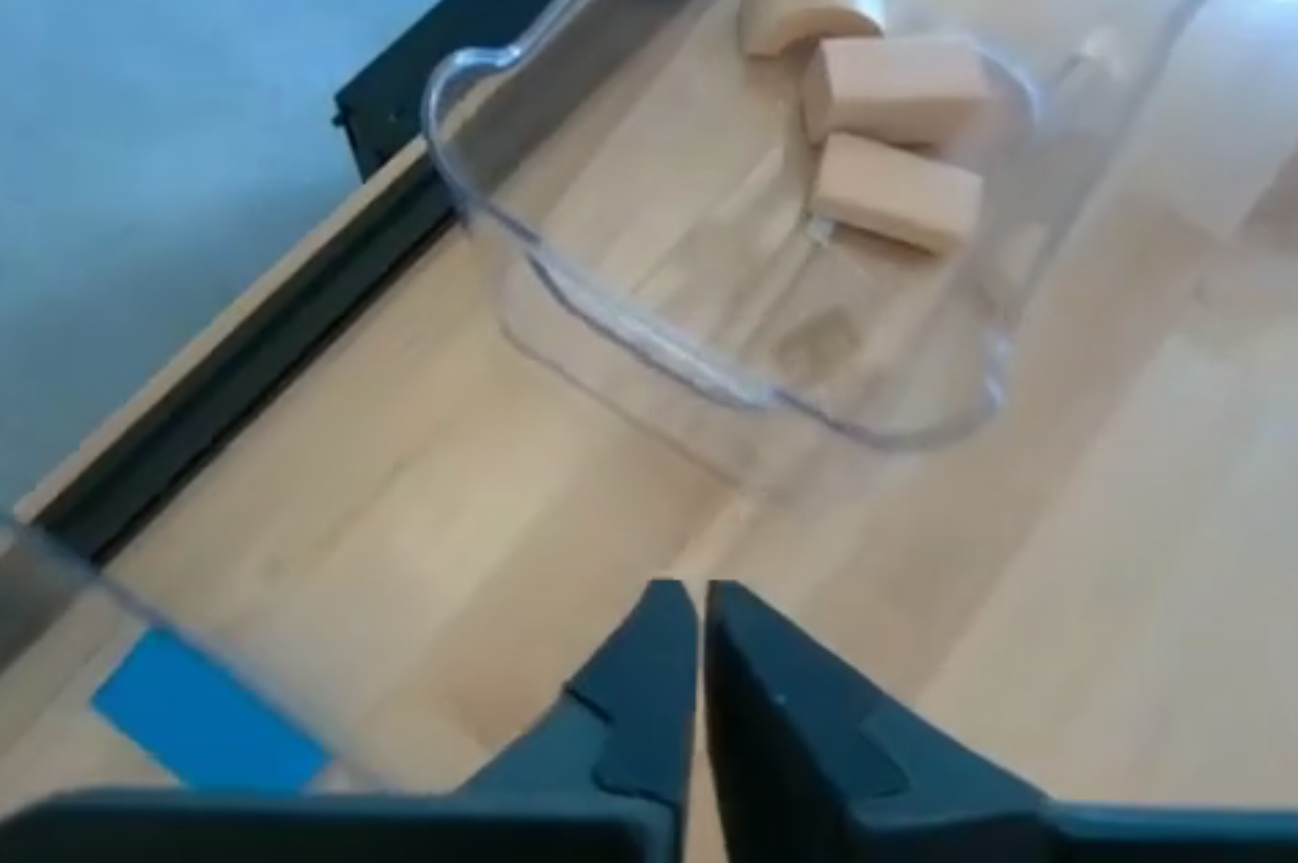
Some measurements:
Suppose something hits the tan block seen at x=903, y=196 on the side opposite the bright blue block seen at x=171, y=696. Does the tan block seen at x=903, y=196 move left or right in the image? left
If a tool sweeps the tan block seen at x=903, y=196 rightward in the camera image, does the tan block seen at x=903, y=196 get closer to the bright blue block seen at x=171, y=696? no
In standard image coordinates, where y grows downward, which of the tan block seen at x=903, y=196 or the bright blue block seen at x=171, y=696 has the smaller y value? the tan block
